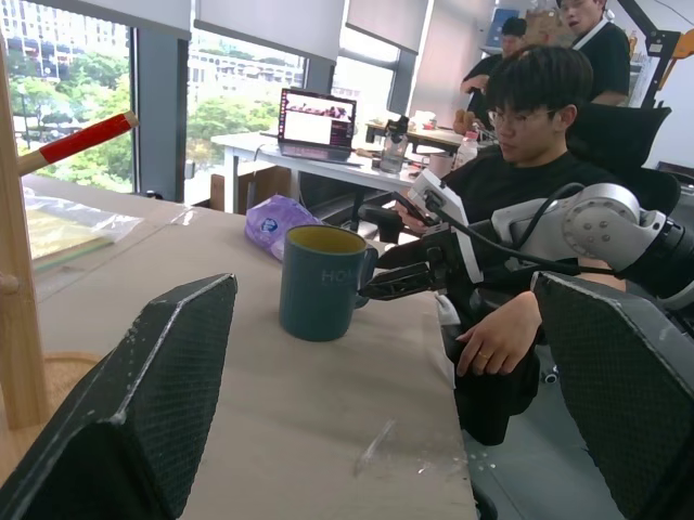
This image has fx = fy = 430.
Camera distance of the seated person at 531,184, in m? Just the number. 0.922
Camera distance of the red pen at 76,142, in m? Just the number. 0.208
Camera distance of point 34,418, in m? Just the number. 0.248
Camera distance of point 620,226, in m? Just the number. 0.338
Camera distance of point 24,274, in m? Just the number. 0.217
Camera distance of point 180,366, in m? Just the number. 0.071
